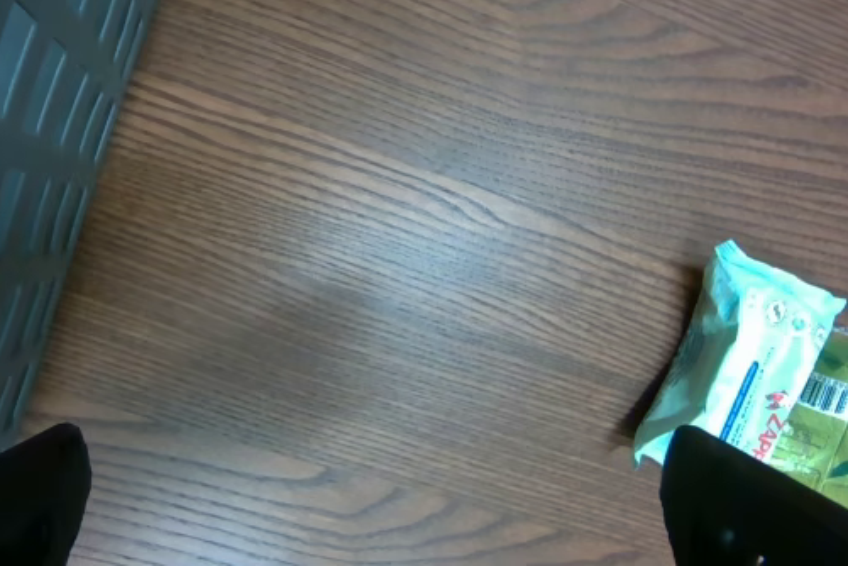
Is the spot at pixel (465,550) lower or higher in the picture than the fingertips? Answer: In the picture, the spot at pixel (465,550) appears lower than the fingertips.
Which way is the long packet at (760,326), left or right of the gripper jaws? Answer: Right, as far as I can tell.
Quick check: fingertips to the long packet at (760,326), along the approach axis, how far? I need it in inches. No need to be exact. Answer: That'd be 6 in.
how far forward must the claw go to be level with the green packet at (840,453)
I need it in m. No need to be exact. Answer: It's 0.15 m.
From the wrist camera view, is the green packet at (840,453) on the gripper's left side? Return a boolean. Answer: False
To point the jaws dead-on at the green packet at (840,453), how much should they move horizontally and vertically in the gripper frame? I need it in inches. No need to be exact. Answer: The gripper should go 10 in to the right and 6 in down.
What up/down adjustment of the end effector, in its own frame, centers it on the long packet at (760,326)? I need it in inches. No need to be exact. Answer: The TCP, moving up or down in the tool frame to center on the long packet at (760,326), needs to go 3 in down.
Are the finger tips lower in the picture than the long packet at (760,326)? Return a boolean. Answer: True.
